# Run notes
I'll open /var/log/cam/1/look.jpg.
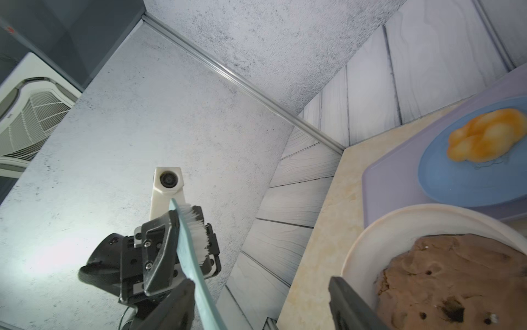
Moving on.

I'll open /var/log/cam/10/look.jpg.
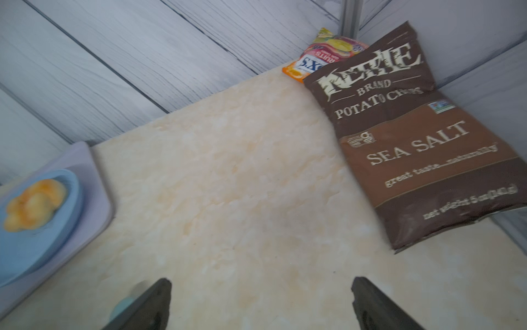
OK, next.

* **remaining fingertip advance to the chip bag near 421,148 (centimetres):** 14.1
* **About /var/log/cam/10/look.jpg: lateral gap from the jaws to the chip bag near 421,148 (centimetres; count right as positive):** 18.4
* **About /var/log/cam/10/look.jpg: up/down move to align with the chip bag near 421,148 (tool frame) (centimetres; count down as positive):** -1.7
